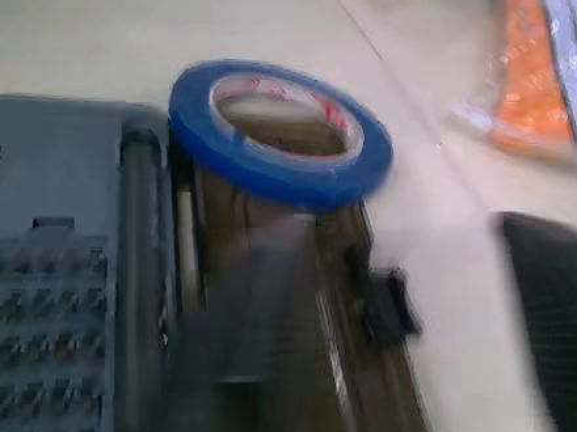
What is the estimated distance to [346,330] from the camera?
220 mm

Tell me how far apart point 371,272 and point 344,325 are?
0.096 feet

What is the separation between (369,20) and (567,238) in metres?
0.359

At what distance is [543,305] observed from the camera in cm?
7.6

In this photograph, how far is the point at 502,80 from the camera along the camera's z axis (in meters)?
0.336

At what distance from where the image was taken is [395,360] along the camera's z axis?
0.719ft

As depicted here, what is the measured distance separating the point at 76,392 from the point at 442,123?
27.0cm

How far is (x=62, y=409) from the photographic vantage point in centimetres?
16.6

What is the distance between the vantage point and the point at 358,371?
0.211 meters

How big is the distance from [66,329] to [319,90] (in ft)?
0.558

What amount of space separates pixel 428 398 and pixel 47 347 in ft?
0.488

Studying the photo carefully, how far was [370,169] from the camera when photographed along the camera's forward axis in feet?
0.819

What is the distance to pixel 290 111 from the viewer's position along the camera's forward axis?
0.275 m

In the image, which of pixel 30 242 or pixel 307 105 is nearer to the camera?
pixel 30 242

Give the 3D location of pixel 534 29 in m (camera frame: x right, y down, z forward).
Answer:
(0.166, -0.126, 0.332)

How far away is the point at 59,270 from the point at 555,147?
0.903ft

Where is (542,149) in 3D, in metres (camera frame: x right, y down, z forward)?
(0.157, -0.041, 0.308)

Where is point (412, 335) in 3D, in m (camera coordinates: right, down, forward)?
(0.057, 0.055, 0.233)

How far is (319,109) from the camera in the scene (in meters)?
0.276
